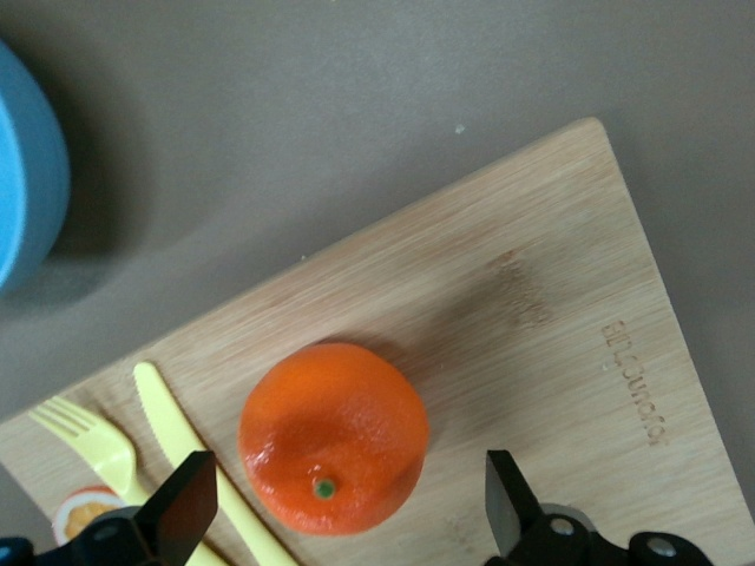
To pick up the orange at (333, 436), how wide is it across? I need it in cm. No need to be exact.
7 centimetres

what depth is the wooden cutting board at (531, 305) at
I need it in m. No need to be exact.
0.20 metres

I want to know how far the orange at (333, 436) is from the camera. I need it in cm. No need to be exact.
16 centimetres

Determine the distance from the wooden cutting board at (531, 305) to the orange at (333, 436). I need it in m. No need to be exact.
0.10 metres

